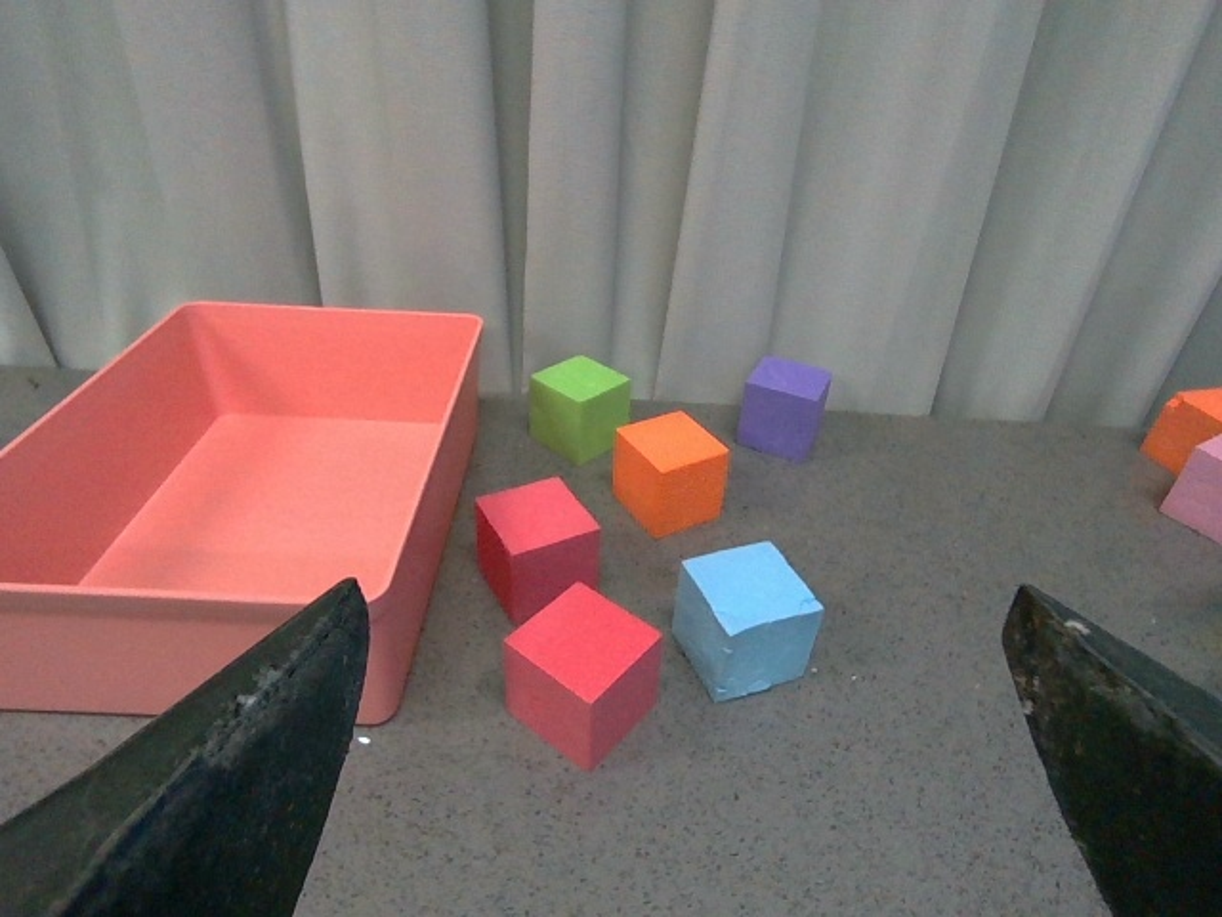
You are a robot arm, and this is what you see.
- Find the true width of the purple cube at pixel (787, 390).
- Around 0.068 m
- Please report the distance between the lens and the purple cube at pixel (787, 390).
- Around 0.626 m
